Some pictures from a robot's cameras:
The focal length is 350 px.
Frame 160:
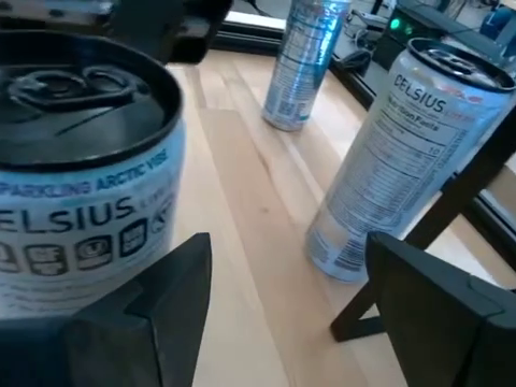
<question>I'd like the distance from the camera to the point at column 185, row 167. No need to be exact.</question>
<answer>12 in.</answer>
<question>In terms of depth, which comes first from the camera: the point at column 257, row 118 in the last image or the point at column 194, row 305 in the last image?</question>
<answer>The point at column 194, row 305 in the last image.</answer>
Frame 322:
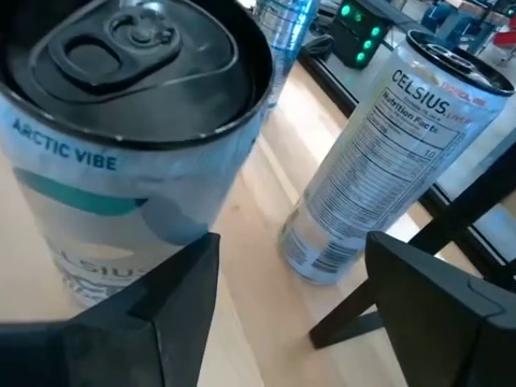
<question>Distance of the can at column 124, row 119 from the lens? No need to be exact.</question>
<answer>3 in.</answer>
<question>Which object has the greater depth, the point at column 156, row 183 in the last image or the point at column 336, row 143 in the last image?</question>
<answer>The point at column 336, row 143 in the last image.</answer>
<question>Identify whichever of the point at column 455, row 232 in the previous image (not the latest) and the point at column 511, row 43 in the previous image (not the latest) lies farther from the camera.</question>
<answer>The point at column 511, row 43 in the previous image (not the latest).</answer>
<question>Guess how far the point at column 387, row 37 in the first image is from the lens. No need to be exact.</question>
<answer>126 in.</answer>
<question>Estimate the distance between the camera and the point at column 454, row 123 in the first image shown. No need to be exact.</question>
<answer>7 in.</answer>
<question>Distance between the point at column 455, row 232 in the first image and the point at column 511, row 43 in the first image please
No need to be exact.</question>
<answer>129 in.</answer>
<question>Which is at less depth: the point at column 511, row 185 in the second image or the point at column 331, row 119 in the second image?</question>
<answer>The point at column 511, row 185 in the second image.</answer>
